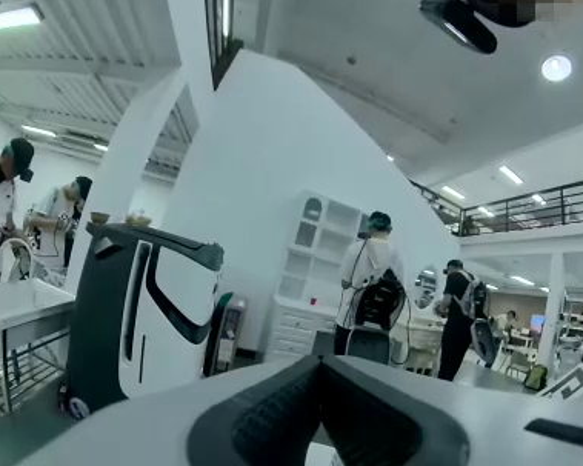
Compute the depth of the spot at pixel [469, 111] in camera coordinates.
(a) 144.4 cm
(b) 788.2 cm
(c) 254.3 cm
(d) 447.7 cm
(d) 447.7 cm
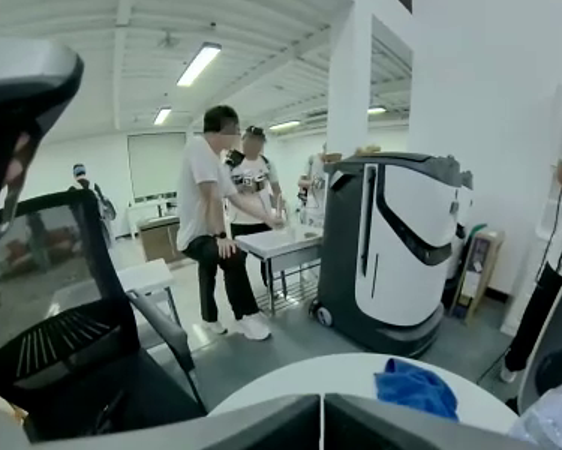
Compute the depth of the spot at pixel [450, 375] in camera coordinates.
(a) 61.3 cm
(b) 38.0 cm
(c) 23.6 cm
(c) 23.6 cm
